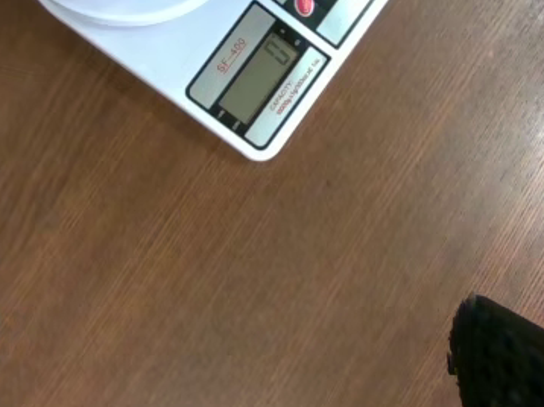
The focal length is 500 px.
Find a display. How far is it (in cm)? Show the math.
Location: (271, 61)
Endpoints: (232, 115), (285, 43)
Size in pixels = sqrt((285 - 232)**2 + (115 - 43)**2) = 89 px
Actual size ~ 5.1 cm
Depth = focal length * actual size / size in pixels = 500 * 5.1 / 89 = 28.7 cm
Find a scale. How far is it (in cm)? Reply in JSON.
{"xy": [234, 29], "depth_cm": 27.8}
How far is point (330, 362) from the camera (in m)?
0.279
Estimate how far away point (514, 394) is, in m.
0.080
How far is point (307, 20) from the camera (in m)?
0.283
